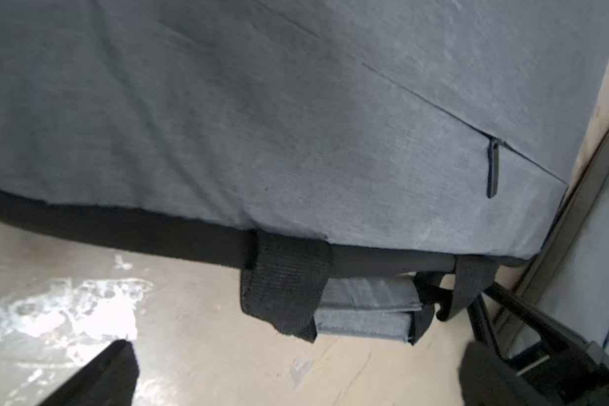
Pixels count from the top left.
Q: Robot, how far are your fingertips from the handle strap? Roughly is fine.
A: 3 cm
